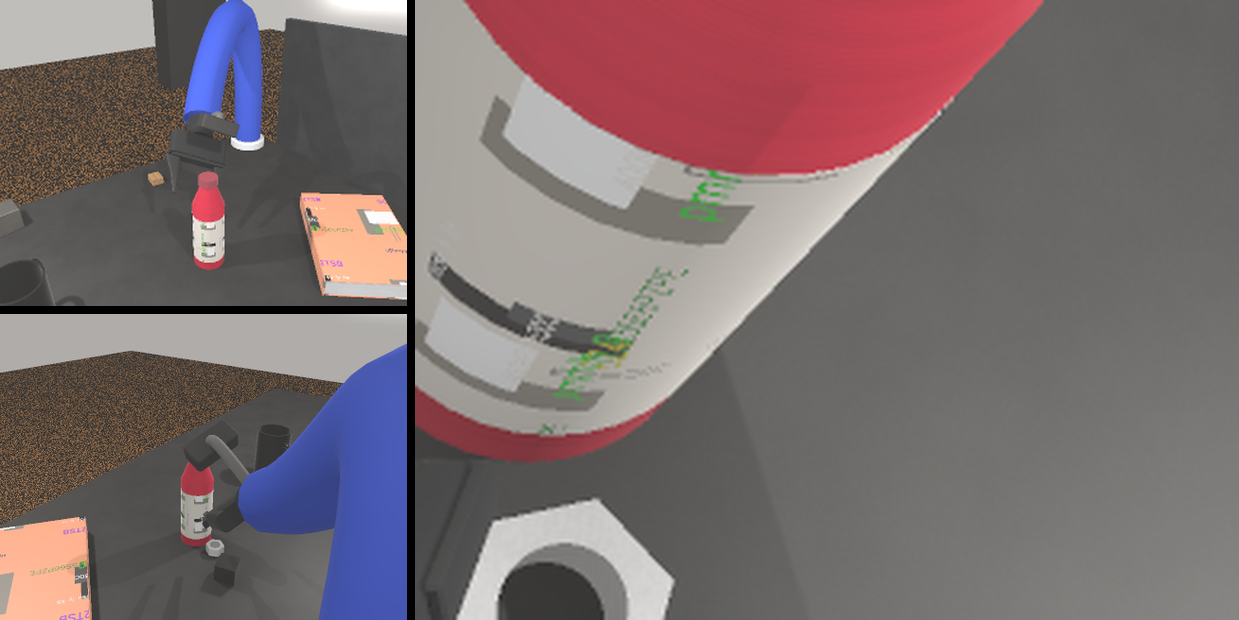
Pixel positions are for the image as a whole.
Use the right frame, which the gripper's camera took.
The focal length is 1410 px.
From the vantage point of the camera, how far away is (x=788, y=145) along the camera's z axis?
0.365 feet

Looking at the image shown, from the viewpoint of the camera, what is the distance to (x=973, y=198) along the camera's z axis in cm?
24.4

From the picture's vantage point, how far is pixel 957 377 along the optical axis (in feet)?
0.757

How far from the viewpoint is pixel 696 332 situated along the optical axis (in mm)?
157

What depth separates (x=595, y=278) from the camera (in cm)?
13.7

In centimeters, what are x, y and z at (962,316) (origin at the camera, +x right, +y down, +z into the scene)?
(2.3, 0.1, 23.5)

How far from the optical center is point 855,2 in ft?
0.316

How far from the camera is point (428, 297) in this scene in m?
0.158

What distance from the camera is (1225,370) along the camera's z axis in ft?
0.825
